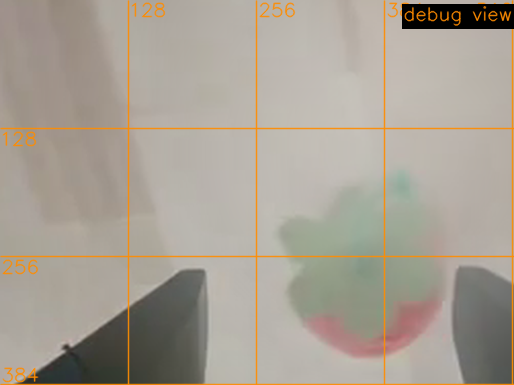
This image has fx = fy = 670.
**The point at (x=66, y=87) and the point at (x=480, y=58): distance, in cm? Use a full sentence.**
The straight-line distance between the point at (x=66, y=87) and the point at (x=480, y=58) is 7.9 cm.

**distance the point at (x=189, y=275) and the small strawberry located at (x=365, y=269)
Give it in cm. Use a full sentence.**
The point at (x=189, y=275) and the small strawberry located at (x=365, y=269) are 3.5 cm apart.

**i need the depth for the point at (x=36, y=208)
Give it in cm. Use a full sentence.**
In camera coordinates, the point at (x=36, y=208) has a depth of 14.7 cm.

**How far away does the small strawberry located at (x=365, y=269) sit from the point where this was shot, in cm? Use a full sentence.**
The camera is separated from the small strawberry located at (x=365, y=269) by 12.0 cm.

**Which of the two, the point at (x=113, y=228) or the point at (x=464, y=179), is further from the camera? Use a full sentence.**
Of the point at (x=113, y=228) and the point at (x=464, y=179), the one farther from the camera is the point at (x=113, y=228).

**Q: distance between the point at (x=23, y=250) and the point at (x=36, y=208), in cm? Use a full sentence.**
The direct distance between the point at (x=23, y=250) and the point at (x=36, y=208) works out to 1.2 cm.

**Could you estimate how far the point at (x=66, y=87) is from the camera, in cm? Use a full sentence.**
The z-distance from the camera to the point at (x=66, y=87) is 13.3 cm.

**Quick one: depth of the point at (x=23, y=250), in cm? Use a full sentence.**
From the lens, the point at (x=23, y=250) is about 15.3 cm away.

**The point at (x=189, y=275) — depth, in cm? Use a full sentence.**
Judging by eye, the point at (x=189, y=275) is 10.3 cm from the camera.

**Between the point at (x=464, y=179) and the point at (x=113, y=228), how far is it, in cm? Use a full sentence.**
distance from the point at (x=113, y=228) to the point at (x=464, y=179) is roughly 7.3 cm

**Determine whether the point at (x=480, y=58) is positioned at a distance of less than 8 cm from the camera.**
No

